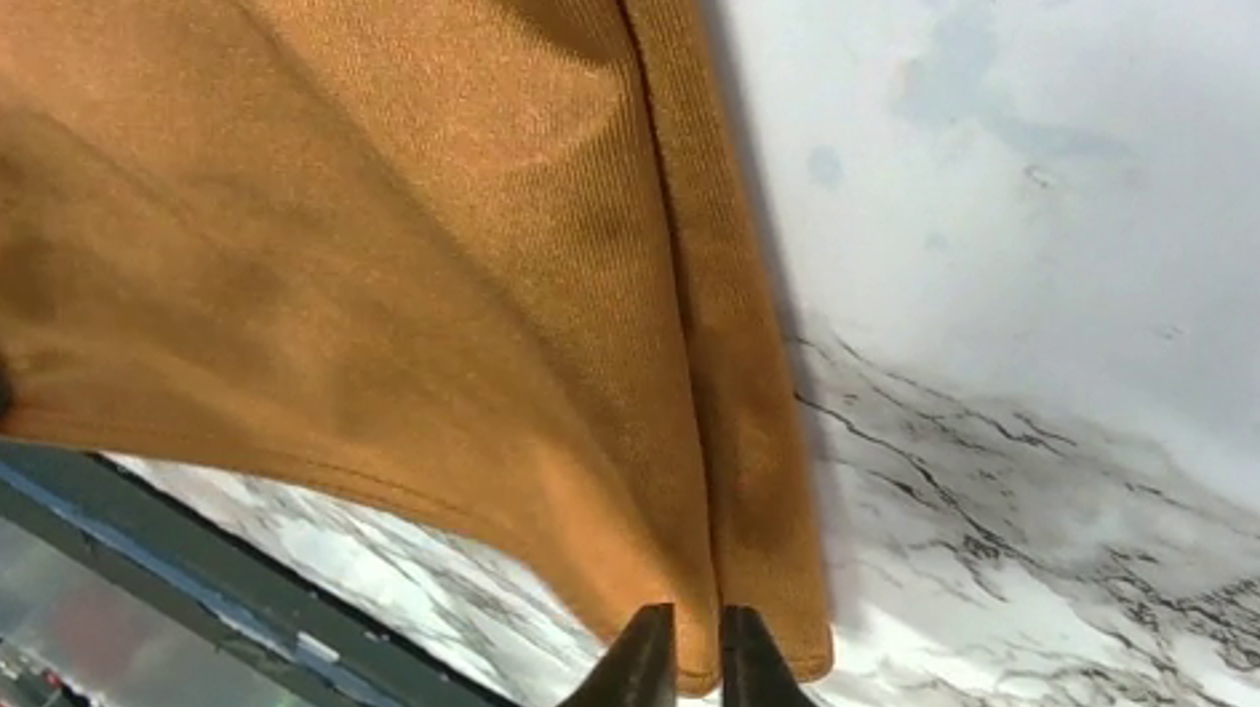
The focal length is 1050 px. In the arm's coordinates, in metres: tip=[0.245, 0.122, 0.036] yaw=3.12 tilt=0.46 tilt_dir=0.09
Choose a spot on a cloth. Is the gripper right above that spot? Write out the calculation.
Cloth: at (316, 166)
Going straight down, the gripper lands at: (742, 554)
Error right in the image ≈ -0.068 m
Error up in the image ≈ 0.045 m
Image right, in the arm's axes = (cos(yaw), sin(yaw)) = (cos(3.12), sin(3.12)) = (-1.000, 0.022)
Image up, in the arm's axes = (-sin(yaw), cos(yaw)) = (-0.022, -1.000)
Move = error right · image right + error up · image up = -0.068 · (-1.000, 0.022) + 0.045 · (-0.022, -1.000) = (0.067, -0.046) m
Target = tip + move = (0.245, 0.122) + (0.067, -0.046) = (0.312, 0.076) m
Distance to move = √(0.067² + (-0.046)²) = 0.081 m
Lined up (within 0.02 m)? 0.081 ≥ 0.02, so no
